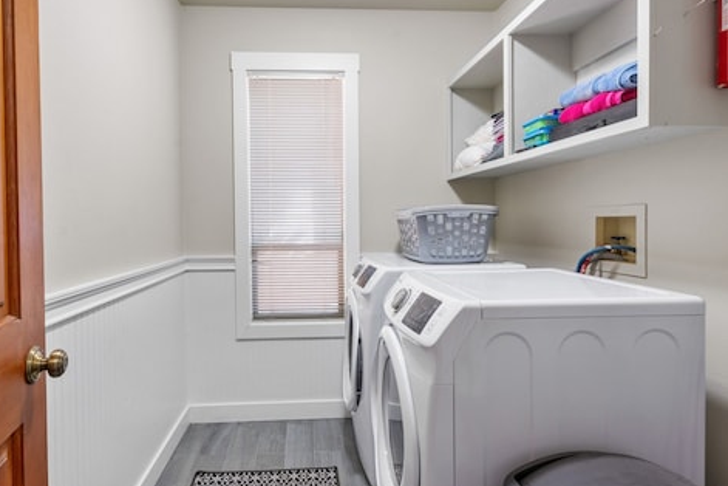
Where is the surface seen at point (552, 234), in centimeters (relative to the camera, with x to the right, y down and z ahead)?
(86, -5, 208)

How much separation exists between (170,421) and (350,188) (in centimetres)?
159

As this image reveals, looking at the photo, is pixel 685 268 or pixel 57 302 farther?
pixel 685 268

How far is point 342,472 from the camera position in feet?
6.75

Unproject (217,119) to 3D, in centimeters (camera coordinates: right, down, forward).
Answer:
(-88, -73, 243)

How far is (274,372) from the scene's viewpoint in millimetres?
2574

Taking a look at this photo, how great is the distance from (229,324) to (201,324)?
0.16 m

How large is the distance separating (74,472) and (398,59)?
2.47 metres

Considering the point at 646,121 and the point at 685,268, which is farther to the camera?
the point at 685,268

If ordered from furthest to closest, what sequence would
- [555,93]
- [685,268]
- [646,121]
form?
1. [555,93]
2. [685,268]
3. [646,121]

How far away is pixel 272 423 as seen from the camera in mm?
2532

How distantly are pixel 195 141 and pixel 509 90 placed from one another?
171cm

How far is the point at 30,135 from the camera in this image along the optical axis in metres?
0.76

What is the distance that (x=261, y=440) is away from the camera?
2.33 m

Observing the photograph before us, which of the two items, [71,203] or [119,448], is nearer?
[71,203]

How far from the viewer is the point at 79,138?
123 cm

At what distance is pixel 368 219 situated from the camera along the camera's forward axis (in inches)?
103

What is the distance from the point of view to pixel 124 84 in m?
1.58

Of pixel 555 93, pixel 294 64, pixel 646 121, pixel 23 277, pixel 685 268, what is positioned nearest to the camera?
pixel 23 277

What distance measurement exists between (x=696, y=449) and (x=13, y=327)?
148 cm

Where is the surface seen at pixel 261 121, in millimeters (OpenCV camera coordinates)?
(-617, -726, 2478)

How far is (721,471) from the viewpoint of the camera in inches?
50.3

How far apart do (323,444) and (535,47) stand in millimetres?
2123
